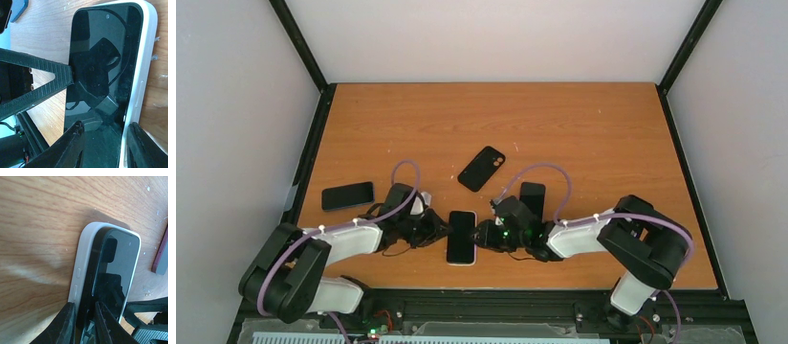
Q: If you want to line up with the white phone case at 148,44, is it a left or a right move?
A: right
Q: please estimate depth for the white phone case at 148,44
A: 8.4cm
Q: How much should the hand move up or down, in its own frame, to line up with the white phone case at 148,44?
A: up 5.1cm
